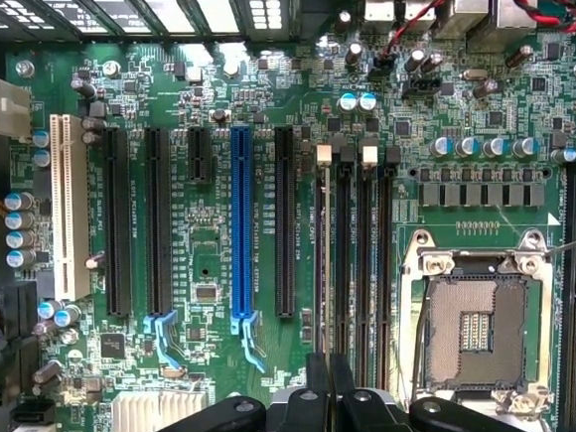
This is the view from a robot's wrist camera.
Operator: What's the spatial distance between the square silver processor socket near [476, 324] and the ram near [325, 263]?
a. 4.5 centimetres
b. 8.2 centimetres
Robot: b
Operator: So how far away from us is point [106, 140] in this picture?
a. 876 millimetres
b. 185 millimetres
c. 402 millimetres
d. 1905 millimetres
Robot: b
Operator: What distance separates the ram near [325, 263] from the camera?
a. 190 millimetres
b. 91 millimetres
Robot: a
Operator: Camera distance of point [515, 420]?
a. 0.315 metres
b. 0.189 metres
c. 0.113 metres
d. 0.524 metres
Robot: b
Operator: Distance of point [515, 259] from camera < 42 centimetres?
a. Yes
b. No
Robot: a
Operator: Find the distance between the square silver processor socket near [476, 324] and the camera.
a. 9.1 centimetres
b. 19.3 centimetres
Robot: b
